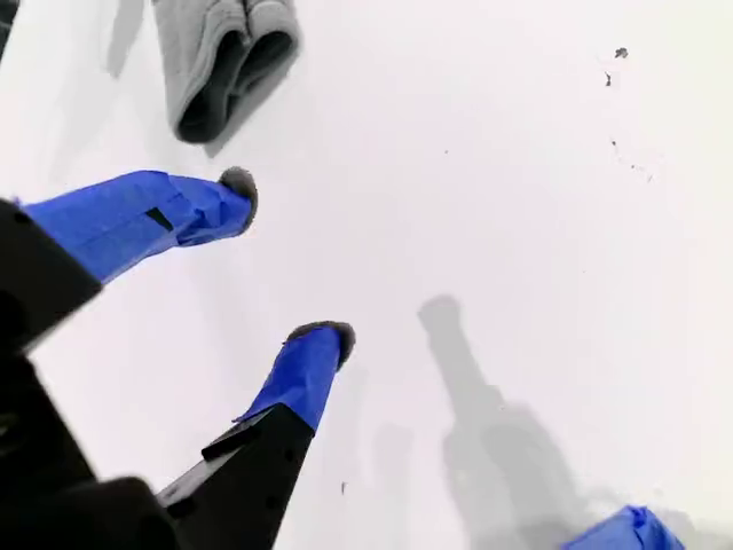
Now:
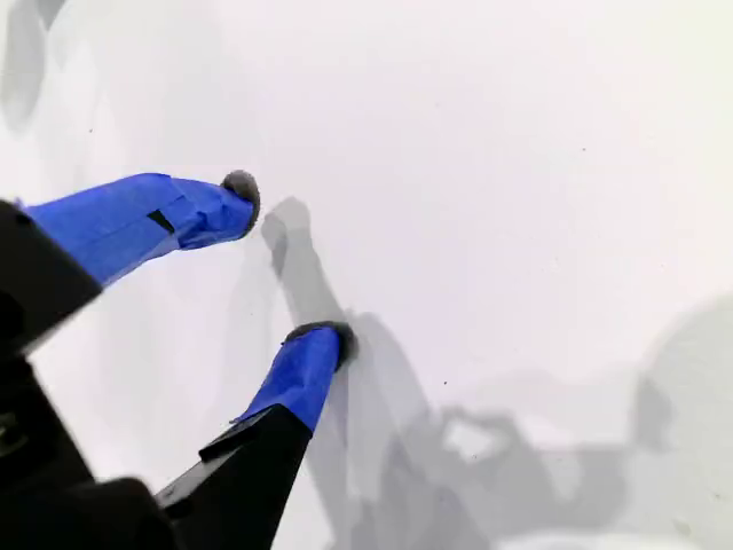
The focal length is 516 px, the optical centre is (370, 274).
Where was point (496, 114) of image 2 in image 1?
[505, 238]
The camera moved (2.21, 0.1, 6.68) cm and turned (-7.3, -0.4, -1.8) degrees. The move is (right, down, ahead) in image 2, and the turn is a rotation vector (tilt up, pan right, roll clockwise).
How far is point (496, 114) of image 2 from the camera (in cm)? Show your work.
In image 1: (505, 238)
Lens distortion: small
Corrected for the turn = (505, 238) rotated by (7.3, 0.4, 1.8) degrees = (513, 175)
Parallax in y = 175 - 114 = 61 px
Pixels from centre = 175 - 274 = -99 px
Depth = (focal length * move down - pixels from centre * move ahead) / parallax = (516 * 0.1 - (-99) * 6.68) / 61 = (51.6 - (-661.32)) / 61 = 712.92 / 61 = 11.7 cm
